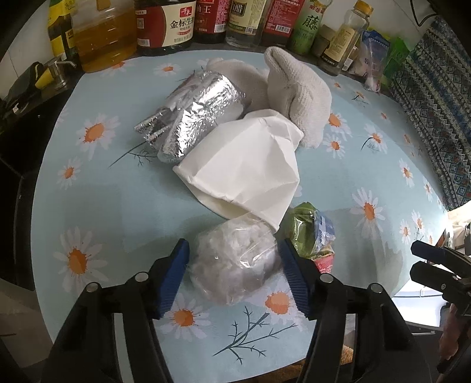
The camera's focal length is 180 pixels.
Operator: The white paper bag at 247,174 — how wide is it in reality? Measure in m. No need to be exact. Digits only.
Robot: 0.09
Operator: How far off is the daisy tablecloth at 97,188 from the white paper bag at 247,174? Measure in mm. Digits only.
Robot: 133
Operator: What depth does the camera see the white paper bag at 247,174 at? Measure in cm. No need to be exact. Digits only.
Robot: 12
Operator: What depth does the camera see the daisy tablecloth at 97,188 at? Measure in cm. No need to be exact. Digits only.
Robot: 13
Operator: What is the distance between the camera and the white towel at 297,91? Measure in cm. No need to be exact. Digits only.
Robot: 11
